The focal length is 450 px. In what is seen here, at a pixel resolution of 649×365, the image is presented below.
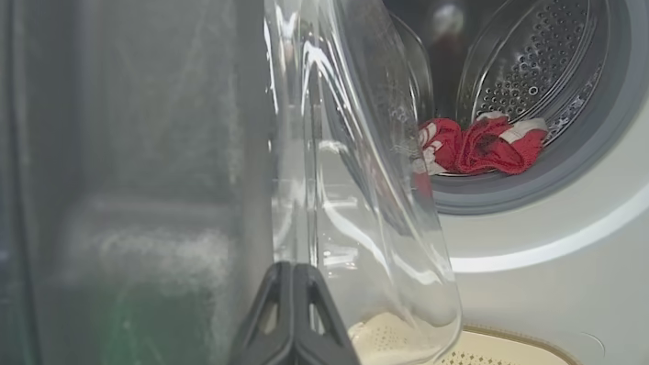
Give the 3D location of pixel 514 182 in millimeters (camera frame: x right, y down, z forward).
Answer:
(213, 3, 520)

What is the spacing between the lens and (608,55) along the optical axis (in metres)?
0.46

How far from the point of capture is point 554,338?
592 millimetres

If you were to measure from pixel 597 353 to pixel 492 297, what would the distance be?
16.9 centimetres

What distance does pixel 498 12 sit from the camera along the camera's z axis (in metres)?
0.68

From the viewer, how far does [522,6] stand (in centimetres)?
66.5

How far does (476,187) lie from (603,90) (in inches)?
6.20

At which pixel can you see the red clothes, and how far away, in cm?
[478, 144], 57.4 cm

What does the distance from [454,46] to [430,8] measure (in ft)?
0.23

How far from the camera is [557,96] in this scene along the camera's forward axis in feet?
1.85

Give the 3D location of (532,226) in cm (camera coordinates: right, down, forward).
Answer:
(23.9, 5.2, 53.3)

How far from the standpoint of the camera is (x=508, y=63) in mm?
680

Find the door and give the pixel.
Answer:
(111, 149)

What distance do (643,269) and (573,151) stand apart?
0.17m

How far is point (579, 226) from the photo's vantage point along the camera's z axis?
20.67 inches

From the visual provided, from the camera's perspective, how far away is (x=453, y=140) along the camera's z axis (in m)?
0.58
